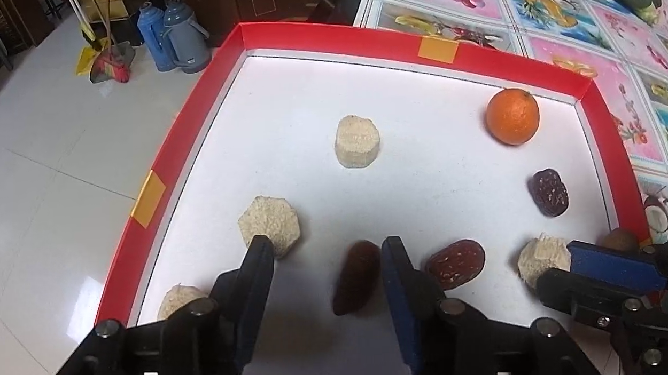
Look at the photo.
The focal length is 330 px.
**Question:** How wide should I open the fingers to get around the dark date? (Unit: inches) Tell me briefly.
**Answer:** About 0.7 inches.

**Question:** Estimate the camera's range to the oranges. (Unit: inches) Tell me briefly.
**Answer:** Maybe 6.2 inches.

**Question:** Find the real distance, not the image one, between the dark date at (357,276) and the oranges at (512,117). (Unit: inches) Tell me briefly.
**Answer:** Around 4.6 inches.

**Question:** I want to know how far the red tray is from the camera. (Unit: inches) Tell me briefly.
**Answer:** Roughly 7.6 inches.

**Question:** Tell me the distance from the camera to the dark date. (Unit: inches) Tell me briefly.
**Answer:** 5.1 inches.

